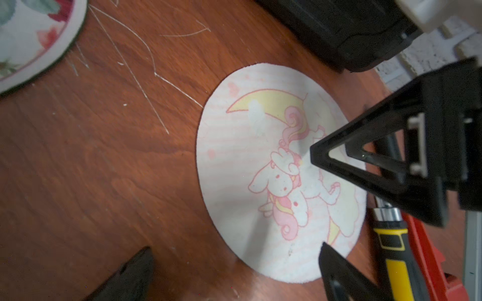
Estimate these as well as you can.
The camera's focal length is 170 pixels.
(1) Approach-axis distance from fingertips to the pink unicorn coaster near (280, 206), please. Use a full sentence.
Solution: Looking down the gripper's axis, the fingertips are behind the pink unicorn coaster near (280, 206) by 4.1 cm.
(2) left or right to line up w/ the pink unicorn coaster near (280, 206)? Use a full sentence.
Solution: Relative to my fingers, the pink unicorn coaster near (280, 206) is on my right.
